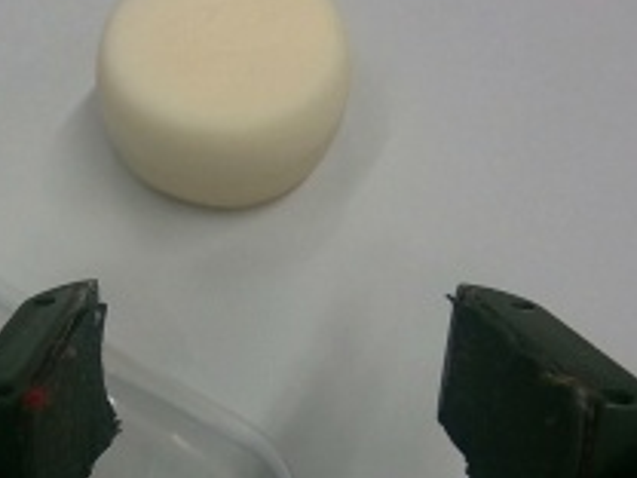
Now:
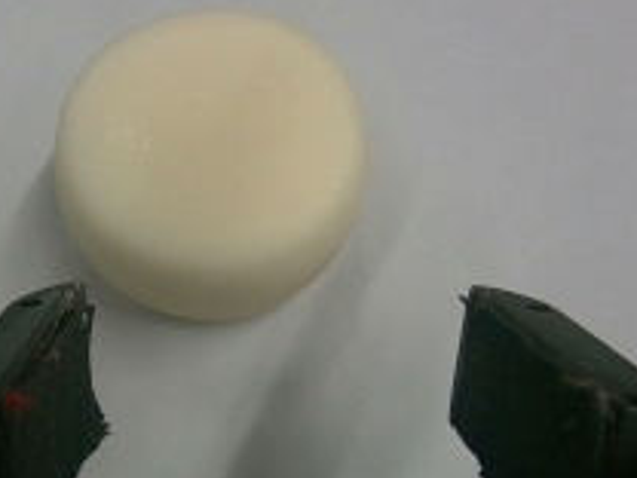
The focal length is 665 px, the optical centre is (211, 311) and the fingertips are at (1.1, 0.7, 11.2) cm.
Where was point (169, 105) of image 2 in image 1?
[193, 33]
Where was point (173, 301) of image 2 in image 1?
[187, 188]
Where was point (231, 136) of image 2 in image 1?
[241, 55]
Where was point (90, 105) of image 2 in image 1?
[129, 32]
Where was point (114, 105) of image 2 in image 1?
[148, 33]
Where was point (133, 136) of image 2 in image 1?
[162, 56]
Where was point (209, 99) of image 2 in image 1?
[225, 29]
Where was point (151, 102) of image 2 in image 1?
[178, 31]
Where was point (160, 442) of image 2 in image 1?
[174, 314]
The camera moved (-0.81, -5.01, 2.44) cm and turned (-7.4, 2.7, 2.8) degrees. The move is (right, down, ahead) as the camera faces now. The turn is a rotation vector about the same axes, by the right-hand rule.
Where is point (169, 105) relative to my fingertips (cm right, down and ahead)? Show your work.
In image 1: (193, 33)
Lens distortion: small
Without the rotation = (193, 33) rotated by (7.4, -2.7, -2.8) degrees = (143, -73)
Parallax in y = -73 - 105 = -178 px
Pixels from centre = -73 - 311 = -384 px
Depth = (focal length * move down - pixels from centre * move ahead) / parallax = (665 * (-5.01) - (-384) * 2.44) / (-178) = (-3331.65 - (-936.96)) / (-178) = -2394.69 / (-178) = 13.5 cm
Right of the camera = (x - centre x) * depth / focal length = (169 - 211) * 13.5 / 665 = -0.9 cm
Down from the camera = (y - centre y) * depth / focal length = (105 - 311) * 13.5 / 665 = -4.2 cm
Offset = (right, down, depth) - fingertips = (-0.9, -4.2, 13.5) - (1.1, 0.7, 11.2) = (-2.0, -4.9, 2.3) cm
Between the fingers? no
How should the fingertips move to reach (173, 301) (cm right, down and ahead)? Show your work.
In image 1: (187, 188)
Lens distortion: small
Without the rotation = (187, 188) rotated by (7.4, -2.7, -2.8) degrees = (146, 98)
Parallax in y = 98 - 301 = -203 px
Pixels from centre = 98 - 311 = -213 px
Depth = (focal length * move down - pixels from centre * move ahead) / parallax = (665 * (-5.01) - (-213) * 2.44) / (-203) = (-3331.65 - (-519.72)) / (-203) = -2811.93 / (-203) = 13.9 cm
Right of the camera = (x - centre x) * depth / focal length = (173 - 211) * 13.9 / 665 = -0.8 cm
Down from the camera = (y - centre y) * depth / focal length = (301 - 311) * 13.9 / 665 = -0.2 cm
Offset = (right, down, depth) - fingertips = (-0.8, -0.2, 13.9) - (1.1, 0.7, 11.2) = (-1.9, -0.9, 2.7) cm
Between the fingers? no
